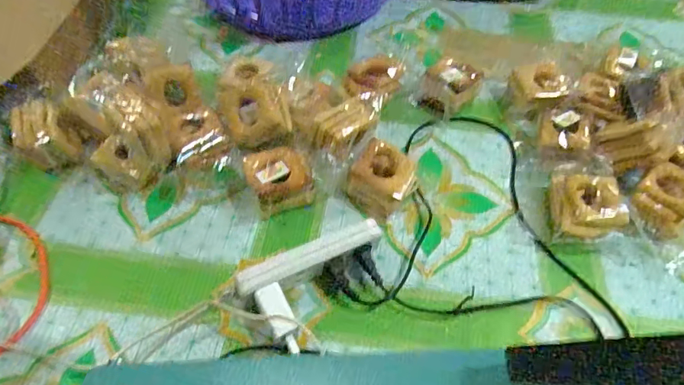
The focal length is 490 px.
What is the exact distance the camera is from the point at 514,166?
1.910 feet

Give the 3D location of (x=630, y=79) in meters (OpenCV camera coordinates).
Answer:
(0.337, -0.131, 0.569)

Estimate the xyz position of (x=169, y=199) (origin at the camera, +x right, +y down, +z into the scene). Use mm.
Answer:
(-193, 8, 546)

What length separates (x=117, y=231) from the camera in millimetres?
518

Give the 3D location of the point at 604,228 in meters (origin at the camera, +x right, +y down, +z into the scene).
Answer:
(0.272, 0.037, 0.506)

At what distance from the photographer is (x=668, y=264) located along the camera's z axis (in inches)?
19.26

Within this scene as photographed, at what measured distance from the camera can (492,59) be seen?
2.279ft

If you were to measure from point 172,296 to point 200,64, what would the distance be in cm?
35.2

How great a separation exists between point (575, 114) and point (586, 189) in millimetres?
102

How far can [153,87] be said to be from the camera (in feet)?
1.890

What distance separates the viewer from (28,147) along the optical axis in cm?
53.4

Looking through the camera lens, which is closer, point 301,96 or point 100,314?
point 100,314

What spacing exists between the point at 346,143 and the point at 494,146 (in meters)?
0.191

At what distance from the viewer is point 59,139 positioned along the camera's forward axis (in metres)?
0.556

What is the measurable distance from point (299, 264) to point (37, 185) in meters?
0.319

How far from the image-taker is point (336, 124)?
1.782 ft

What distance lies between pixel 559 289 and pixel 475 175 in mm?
158

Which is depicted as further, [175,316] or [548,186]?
[548,186]

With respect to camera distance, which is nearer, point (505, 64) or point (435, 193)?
point (435, 193)

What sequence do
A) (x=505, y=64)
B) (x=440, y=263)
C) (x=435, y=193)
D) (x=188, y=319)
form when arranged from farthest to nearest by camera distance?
(x=505, y=64) > (x=435, y=193) > (x=440, y=263) > (x=188, y=319)

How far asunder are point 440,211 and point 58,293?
15.72 inches

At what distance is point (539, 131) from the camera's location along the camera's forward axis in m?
0.574

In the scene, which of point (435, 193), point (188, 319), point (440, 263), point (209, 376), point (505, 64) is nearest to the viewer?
point (209, 376)
